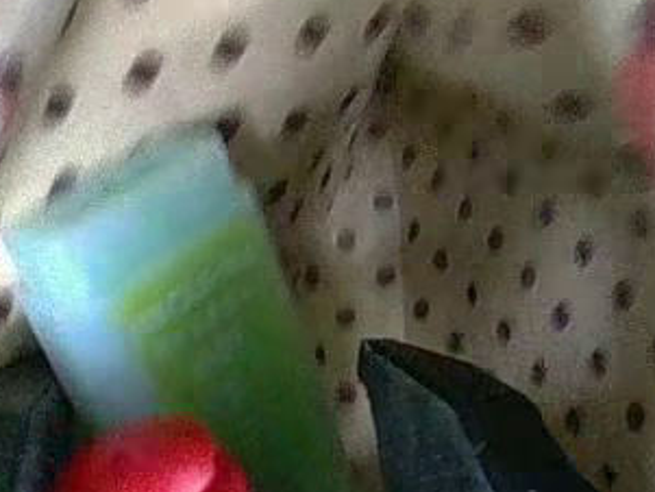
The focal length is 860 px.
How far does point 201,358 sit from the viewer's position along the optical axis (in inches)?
3.40

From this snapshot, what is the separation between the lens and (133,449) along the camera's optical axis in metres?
0.074

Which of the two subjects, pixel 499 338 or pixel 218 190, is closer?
pixel 218 190

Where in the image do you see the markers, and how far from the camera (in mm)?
(194,451), 75 mm

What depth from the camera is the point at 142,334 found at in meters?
0.081

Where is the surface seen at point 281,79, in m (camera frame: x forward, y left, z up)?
(0.099, 0.005, 0.019)

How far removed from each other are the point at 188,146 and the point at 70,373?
0.082 feet

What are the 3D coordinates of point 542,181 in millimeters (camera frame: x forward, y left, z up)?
(112, -26, 8)

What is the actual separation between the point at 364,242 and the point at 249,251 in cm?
4.7

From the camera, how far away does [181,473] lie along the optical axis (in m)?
0.073

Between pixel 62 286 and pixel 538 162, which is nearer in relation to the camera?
pixel 62 286

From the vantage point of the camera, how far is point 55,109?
80mm

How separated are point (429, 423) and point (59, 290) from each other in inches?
1.47

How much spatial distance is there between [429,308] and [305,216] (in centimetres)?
2.5

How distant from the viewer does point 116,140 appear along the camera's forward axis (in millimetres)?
84

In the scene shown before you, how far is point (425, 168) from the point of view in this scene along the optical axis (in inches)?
5.10

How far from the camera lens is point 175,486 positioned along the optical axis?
72 millimetres
